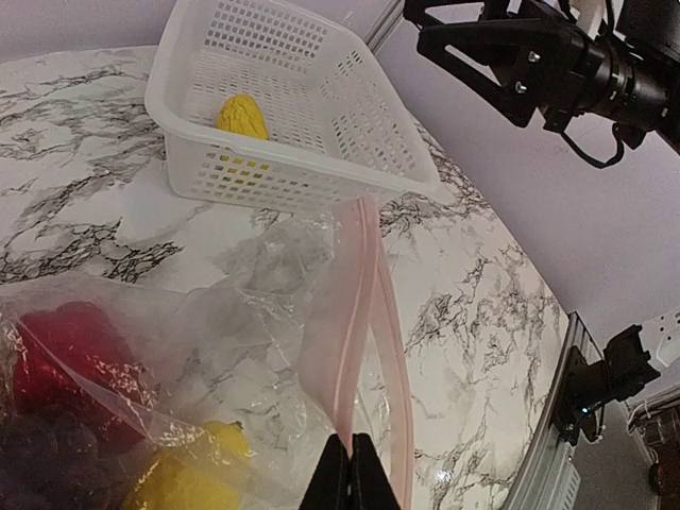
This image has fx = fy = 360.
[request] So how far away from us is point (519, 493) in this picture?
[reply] 12.2 in
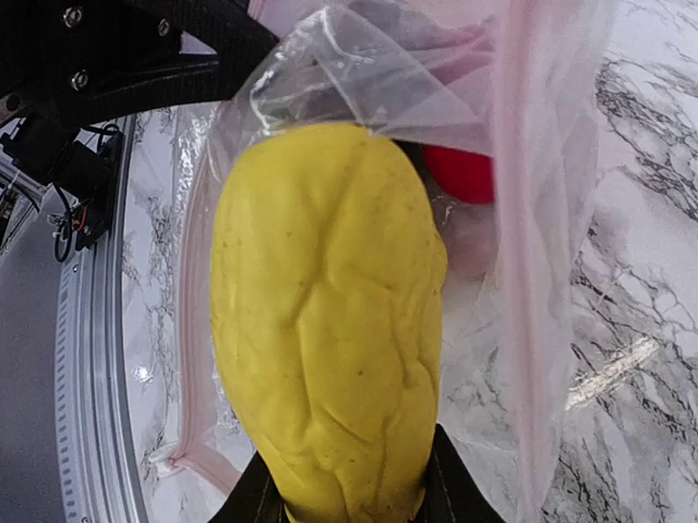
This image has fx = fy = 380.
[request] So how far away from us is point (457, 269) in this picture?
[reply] 7.1 in
